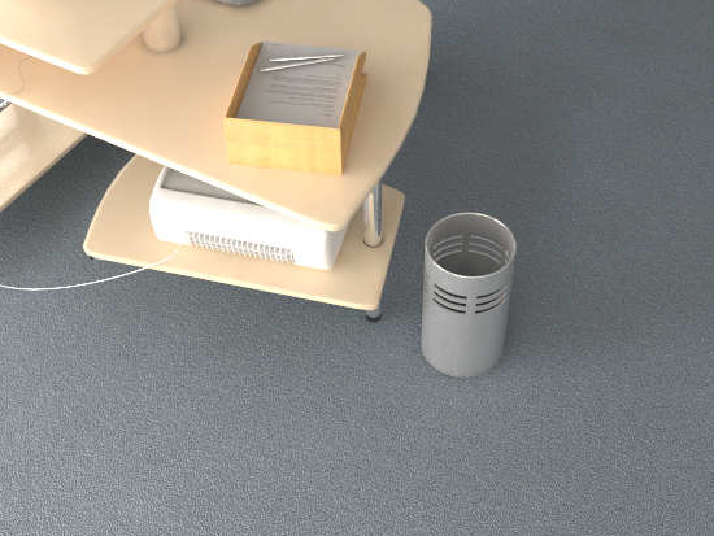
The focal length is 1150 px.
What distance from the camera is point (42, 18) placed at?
7.71 ft

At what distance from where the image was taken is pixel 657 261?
3084 mm

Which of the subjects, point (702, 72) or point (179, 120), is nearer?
point (179, 120)

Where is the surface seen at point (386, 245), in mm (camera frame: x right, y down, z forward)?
(70, -52, 2753)

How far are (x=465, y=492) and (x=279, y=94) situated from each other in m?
0.99

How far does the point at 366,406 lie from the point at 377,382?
0.26 feet

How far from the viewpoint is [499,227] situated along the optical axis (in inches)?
106

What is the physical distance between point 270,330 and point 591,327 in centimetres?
82

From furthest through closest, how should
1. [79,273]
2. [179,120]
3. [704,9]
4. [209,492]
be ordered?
1. [704,9]
2. [79,273]
3. [209,492]
4. [179,120]

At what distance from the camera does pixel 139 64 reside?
2503 millimetres

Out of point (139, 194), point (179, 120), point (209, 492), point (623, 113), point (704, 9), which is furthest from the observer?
point (704, 9)

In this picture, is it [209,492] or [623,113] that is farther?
[623,113]

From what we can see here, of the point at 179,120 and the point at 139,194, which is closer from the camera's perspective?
the point at 179,120

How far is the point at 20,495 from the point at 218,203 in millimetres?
804

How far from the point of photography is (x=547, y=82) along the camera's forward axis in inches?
142

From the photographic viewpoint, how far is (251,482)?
2.64m

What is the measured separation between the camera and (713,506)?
8.44ft

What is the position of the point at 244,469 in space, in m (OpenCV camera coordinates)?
(-0.26, 0.47, 2.66)

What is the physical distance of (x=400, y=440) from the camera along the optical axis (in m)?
2.71

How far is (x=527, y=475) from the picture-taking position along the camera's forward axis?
2.64 m

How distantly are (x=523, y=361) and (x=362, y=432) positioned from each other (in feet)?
1.49

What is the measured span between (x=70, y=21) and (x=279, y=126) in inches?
20.0

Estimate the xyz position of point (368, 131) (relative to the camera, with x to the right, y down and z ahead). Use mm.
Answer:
(23, -276, 2345)
